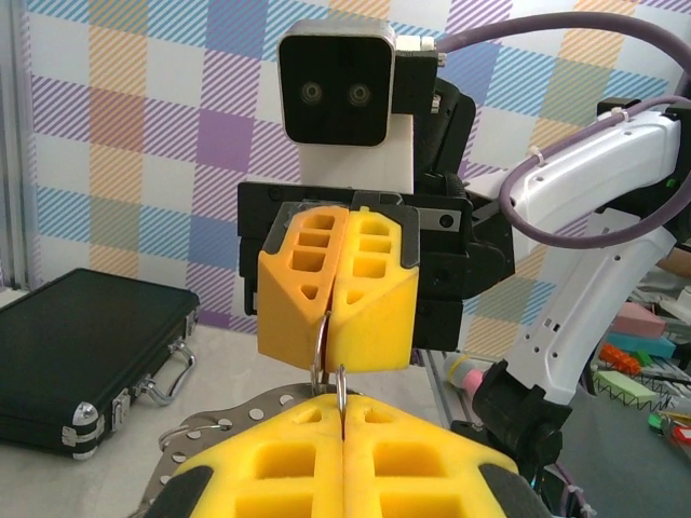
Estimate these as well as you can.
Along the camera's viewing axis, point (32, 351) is 46cm out.
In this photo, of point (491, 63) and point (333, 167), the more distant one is point (491, 63).
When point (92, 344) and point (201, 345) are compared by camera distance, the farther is point (201, 345).
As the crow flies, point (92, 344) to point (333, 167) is 44cm.
